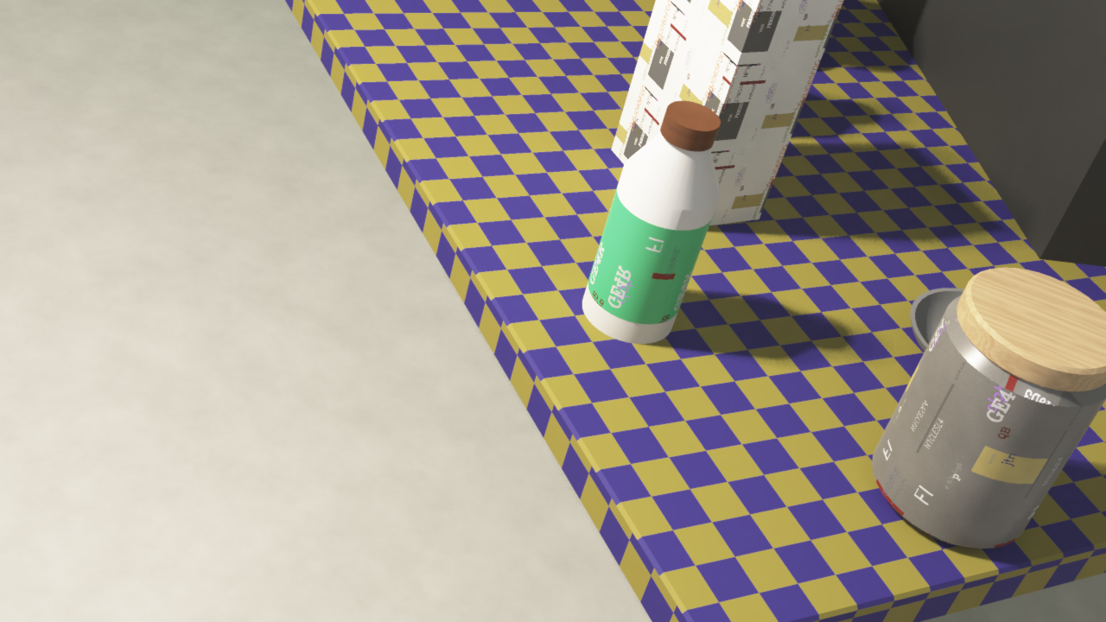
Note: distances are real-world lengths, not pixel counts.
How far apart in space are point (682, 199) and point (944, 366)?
0.537 feet

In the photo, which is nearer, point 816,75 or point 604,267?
point 604,267

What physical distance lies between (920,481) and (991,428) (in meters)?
0.06

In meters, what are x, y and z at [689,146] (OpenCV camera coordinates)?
(0.072, -0.088, 0.763)

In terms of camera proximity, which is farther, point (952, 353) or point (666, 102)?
point (666, 102)

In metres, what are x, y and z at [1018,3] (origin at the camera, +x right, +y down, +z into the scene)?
(0.348, -0.230, 1.071)

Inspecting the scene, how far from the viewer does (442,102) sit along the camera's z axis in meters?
0.99

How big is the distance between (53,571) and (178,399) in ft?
0.87

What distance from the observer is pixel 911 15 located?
1238 mm

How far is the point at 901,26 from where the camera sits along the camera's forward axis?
125.3 centimetres

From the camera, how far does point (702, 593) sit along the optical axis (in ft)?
2.27

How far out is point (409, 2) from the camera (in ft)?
3.60

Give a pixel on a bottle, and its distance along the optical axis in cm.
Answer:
(655, 229), 78.2 cm

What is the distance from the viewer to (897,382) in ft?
2.82

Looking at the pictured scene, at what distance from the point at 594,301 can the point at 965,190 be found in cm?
37.7

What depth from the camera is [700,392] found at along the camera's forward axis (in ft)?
2.66

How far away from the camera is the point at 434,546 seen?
148.1 centimetres

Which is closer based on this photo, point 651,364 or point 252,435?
point 651,364
